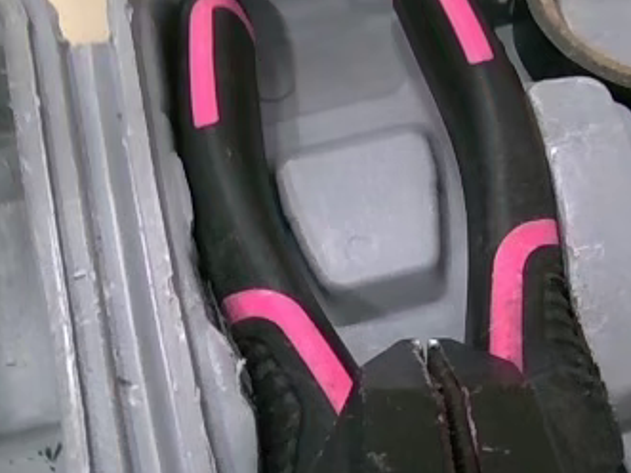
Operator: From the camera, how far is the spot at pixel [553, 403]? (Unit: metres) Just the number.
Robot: 0.097
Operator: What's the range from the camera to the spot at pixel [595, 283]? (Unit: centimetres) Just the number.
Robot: 11.3
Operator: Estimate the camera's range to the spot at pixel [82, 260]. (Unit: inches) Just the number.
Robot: 4.4
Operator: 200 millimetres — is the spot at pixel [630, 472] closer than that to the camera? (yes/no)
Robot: yes
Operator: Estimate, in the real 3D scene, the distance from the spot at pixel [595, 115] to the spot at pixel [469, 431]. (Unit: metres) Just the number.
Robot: 0.073
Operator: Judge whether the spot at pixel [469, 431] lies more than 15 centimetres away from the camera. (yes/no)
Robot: no
